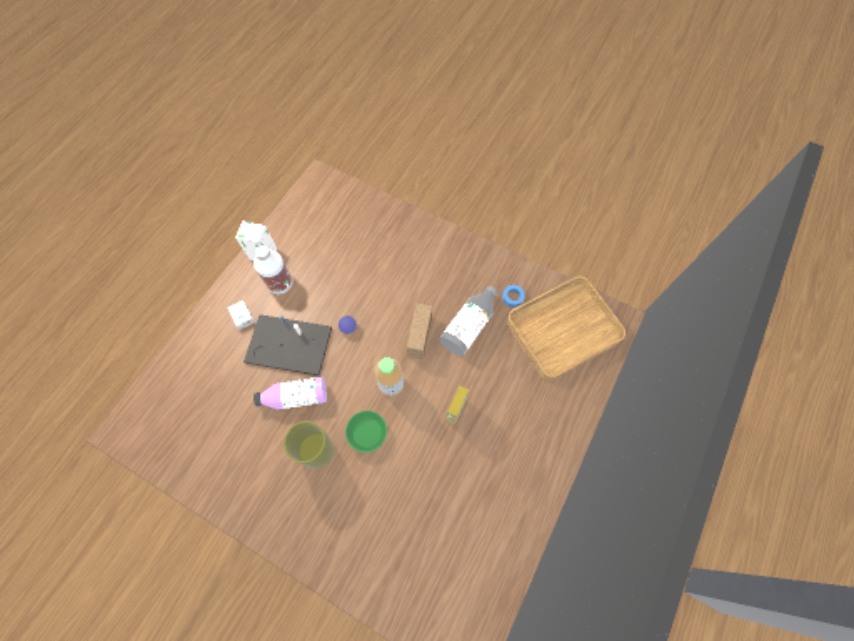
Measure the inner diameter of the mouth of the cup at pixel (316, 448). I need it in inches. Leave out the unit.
2.9
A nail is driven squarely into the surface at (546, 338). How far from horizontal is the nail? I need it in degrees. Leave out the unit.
90
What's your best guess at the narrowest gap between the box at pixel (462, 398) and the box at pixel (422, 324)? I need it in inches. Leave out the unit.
4.5
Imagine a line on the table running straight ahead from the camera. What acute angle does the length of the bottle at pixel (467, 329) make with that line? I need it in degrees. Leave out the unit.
35
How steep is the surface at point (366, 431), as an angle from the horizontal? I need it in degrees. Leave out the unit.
0
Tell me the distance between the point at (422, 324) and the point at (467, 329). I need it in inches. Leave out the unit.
4.0
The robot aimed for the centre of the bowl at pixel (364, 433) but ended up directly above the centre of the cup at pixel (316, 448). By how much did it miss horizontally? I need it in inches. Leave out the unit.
4.5
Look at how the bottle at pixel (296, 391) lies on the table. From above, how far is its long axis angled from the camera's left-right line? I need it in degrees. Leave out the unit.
9
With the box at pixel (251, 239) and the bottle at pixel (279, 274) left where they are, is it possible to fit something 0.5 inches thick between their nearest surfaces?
yep
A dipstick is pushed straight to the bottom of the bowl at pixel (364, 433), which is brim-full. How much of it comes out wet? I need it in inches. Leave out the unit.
0.8
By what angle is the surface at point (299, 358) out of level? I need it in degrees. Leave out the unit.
0
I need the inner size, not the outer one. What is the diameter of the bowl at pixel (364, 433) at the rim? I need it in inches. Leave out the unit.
3.4
